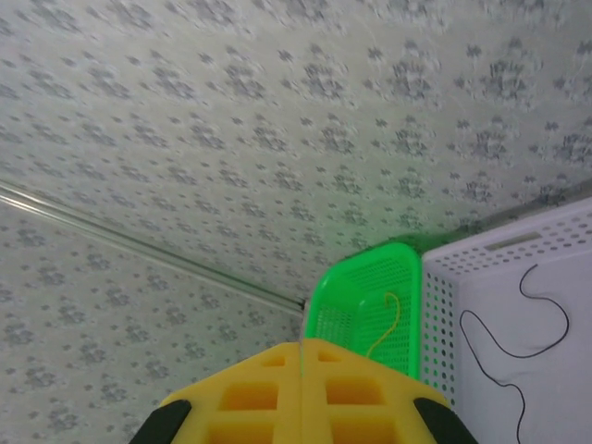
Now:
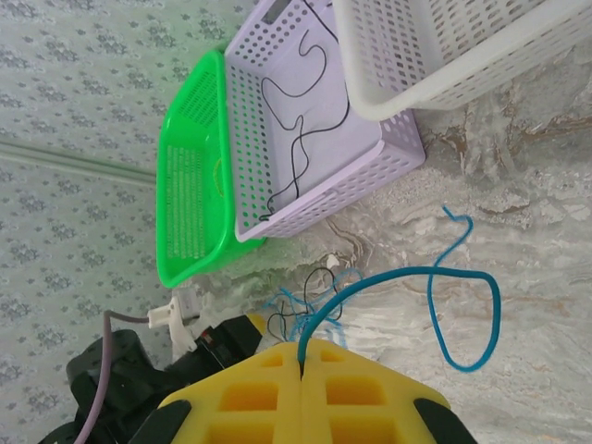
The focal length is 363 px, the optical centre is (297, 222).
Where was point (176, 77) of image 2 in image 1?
[351, 244]
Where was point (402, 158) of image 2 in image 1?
out of view
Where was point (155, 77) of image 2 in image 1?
[330, 239]
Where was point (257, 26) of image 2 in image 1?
[475, 249]
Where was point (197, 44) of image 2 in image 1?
[388, 228]
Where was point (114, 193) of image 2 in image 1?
[246, 313]
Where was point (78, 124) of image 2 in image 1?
[237, 253]
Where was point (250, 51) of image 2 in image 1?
[453, 263]
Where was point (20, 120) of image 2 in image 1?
[190, 242]
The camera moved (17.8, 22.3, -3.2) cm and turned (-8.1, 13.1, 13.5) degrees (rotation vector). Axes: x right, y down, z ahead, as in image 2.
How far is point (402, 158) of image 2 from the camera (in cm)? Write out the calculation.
Match in image 1: out of view, so can't triangulate
Depth by eye ≈ 34.5 cm
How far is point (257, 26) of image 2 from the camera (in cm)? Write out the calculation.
Match in image 1: (475, 249)
Lens distortion: small
Corrected for the turn = (475, 249) rotated by (8.1, -13.1, -13.5) degrees = (378, 168)
Parallax in y = 168 - 26 = 142 px
Pixels from centre = 168 - 222 = -54 px
Depth = (focal length * move down - pixels from centre * move ahead) / parallax = (363 * 22.3 - (-54) * (-3.2)) / 142 = (8094.9 - 172.8) / 142 = 7922.1 / 142 = 55.8 cm
